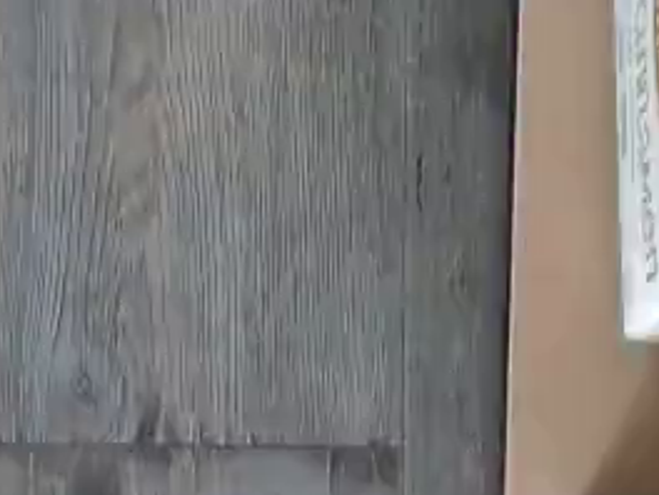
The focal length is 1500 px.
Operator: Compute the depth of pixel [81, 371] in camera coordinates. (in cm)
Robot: It's 48.4 centimeters away.
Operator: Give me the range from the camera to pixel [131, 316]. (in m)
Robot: Around 0.486 meters.
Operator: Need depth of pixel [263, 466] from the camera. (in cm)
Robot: About 47.5 centimeters from the camera.
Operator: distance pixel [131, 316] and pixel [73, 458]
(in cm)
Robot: They're about 4.8 centimeters apart.
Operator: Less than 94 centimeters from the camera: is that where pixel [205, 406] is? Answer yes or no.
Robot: Yes
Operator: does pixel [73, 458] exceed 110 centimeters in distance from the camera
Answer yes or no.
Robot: No
